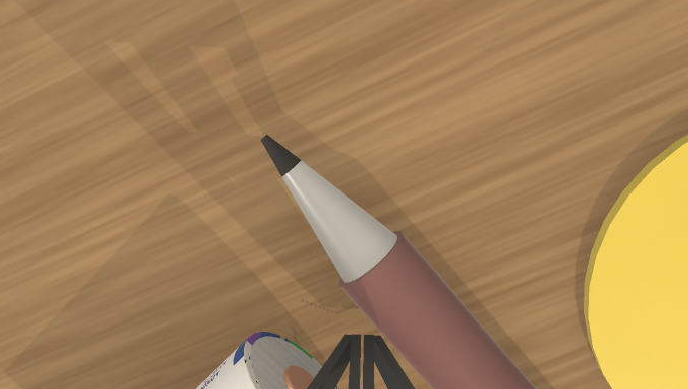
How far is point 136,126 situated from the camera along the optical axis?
158 millimetres

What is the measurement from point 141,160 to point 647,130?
113 millimetres

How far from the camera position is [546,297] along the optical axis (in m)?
0.16

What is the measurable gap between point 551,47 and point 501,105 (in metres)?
0.02

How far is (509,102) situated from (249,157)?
5.9 centimetres

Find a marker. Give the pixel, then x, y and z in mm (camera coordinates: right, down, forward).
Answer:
(424, 317), at (17, 26, 146)

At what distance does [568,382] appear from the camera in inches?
6.58

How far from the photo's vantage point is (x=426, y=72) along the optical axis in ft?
0.49

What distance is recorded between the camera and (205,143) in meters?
0.16

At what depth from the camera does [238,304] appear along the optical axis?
0.17 meters

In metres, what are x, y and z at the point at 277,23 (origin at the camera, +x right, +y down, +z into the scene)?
(-0.014, -0.037, 0.151)

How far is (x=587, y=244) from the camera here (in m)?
0.16

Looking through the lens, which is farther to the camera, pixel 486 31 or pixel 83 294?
pixel 83 294

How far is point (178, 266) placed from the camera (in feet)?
0.55

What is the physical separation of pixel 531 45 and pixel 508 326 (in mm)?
65

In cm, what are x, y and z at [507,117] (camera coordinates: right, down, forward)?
(3.6, -1.7, 15.2)
